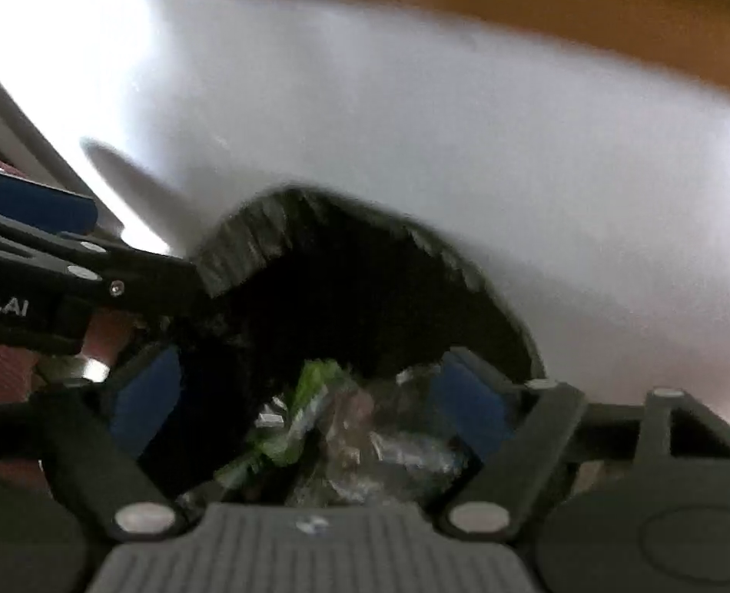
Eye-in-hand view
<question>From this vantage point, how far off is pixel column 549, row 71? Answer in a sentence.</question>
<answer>Pixel column 549, row 71 sits 191 mm from the camera.</answer>
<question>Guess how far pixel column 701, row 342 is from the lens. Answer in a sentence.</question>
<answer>The estimated depth of pixel column 701, row 342 from the camera is 306 mm.</answer>
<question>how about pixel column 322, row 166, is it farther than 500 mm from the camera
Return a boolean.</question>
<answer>false</answer>
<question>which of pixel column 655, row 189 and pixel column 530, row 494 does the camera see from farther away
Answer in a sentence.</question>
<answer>Of pixel column 655, row 189 and pixel column 530, row 494, the one farther from the camera is pixel column 655, row 189.</answer>
